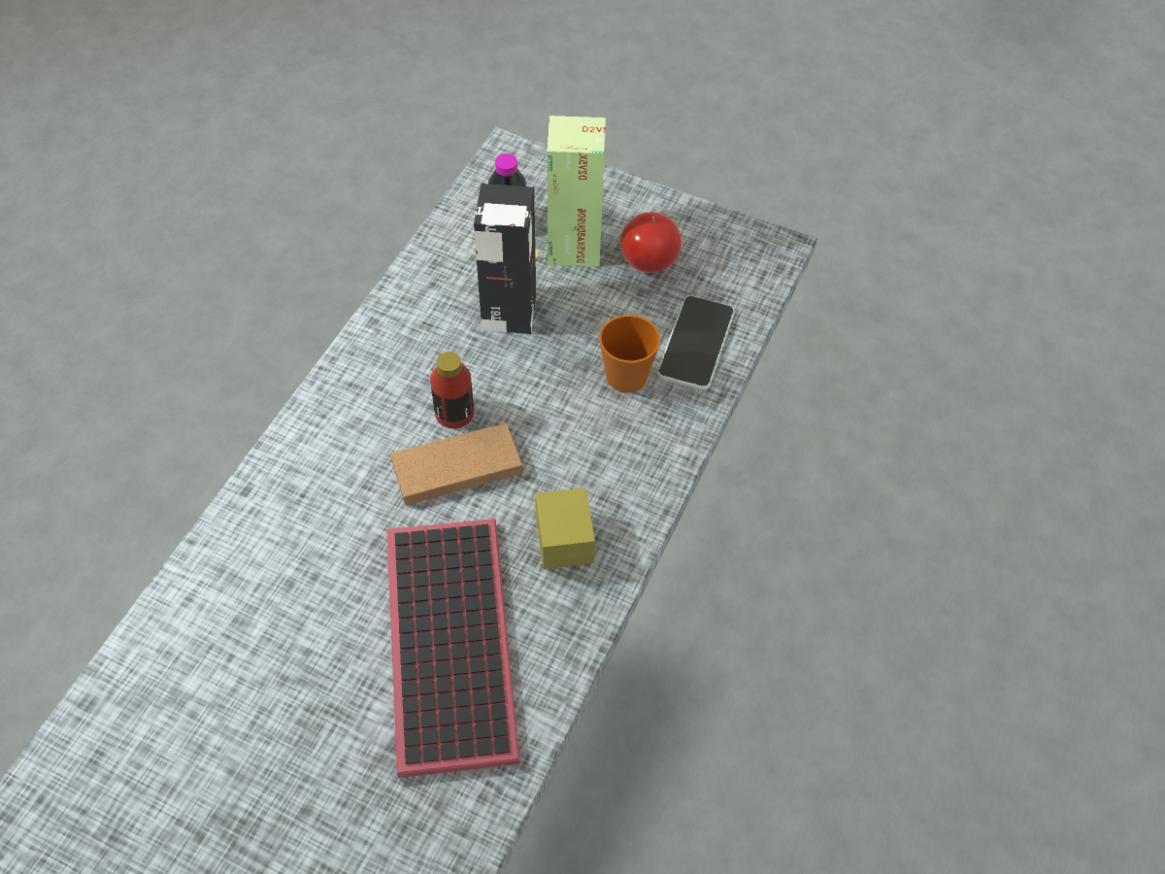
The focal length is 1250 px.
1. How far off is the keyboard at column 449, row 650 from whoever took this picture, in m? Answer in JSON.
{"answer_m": 1.40}
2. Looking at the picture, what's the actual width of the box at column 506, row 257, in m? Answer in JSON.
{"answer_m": 0.07}
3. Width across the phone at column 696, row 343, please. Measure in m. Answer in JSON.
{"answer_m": 0.07}
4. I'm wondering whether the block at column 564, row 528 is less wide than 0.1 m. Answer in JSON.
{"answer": true}
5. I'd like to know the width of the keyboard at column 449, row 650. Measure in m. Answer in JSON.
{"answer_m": 0.13}
